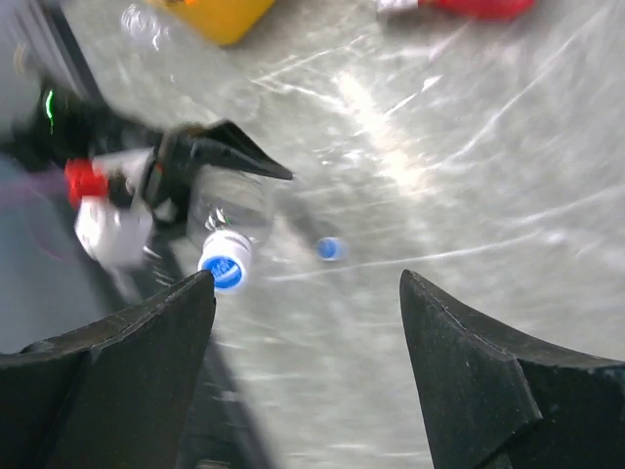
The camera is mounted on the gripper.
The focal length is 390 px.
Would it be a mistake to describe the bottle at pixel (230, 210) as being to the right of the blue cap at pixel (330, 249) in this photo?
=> yes
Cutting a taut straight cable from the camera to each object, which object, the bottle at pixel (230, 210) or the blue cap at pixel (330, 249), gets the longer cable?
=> the blue cap
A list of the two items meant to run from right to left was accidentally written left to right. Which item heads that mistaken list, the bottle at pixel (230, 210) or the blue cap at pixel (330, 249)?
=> the bottle
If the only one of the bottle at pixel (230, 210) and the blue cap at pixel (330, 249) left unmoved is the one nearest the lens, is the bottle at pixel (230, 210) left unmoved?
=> yes
